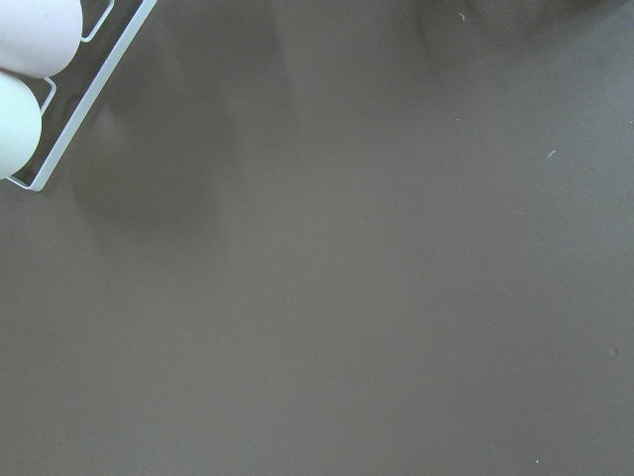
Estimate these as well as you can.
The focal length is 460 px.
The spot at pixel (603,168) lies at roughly 38.1 cm from the camera.
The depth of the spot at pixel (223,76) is 38.8 cm.
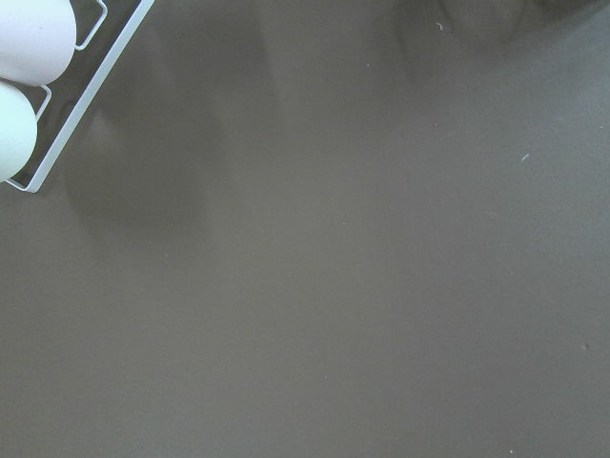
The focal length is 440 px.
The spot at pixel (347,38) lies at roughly 39.1 cm from the camera.
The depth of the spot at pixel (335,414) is 37.7 cm.
